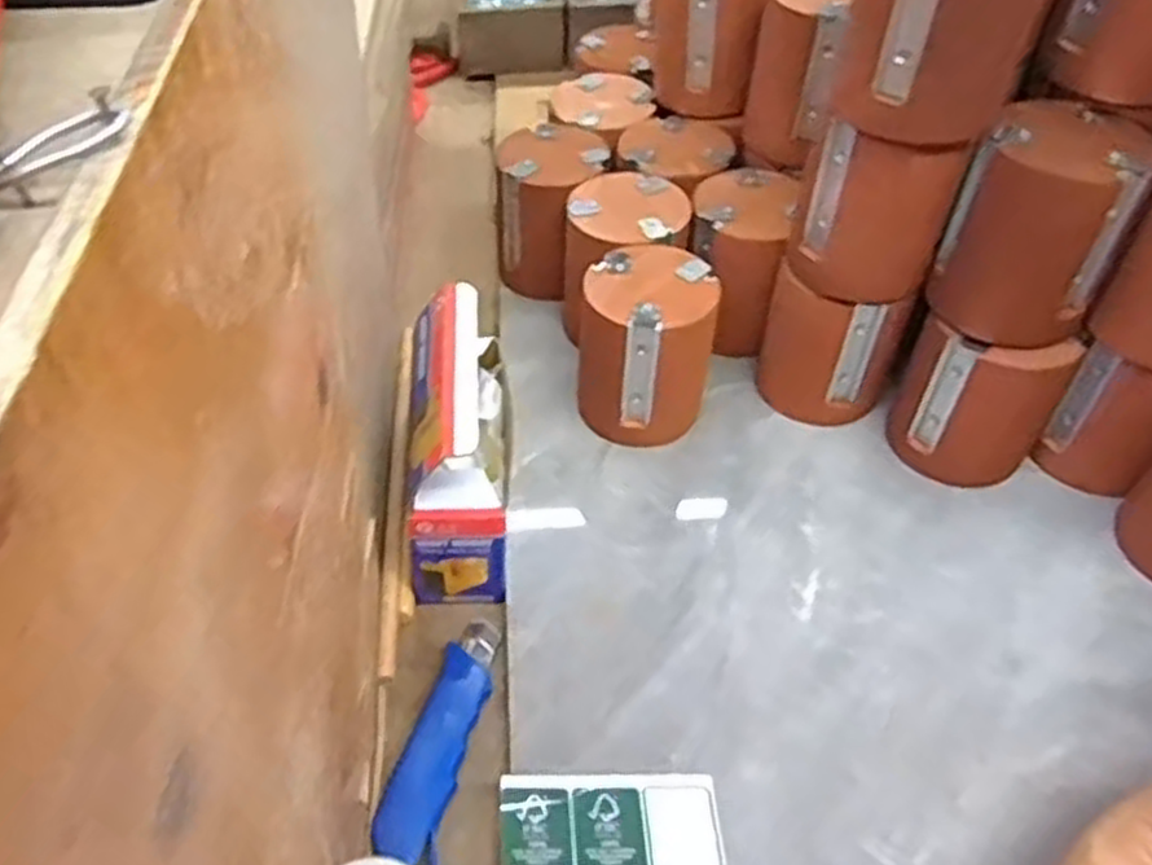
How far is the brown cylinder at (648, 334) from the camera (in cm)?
59.6
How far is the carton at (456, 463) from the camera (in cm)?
54.3
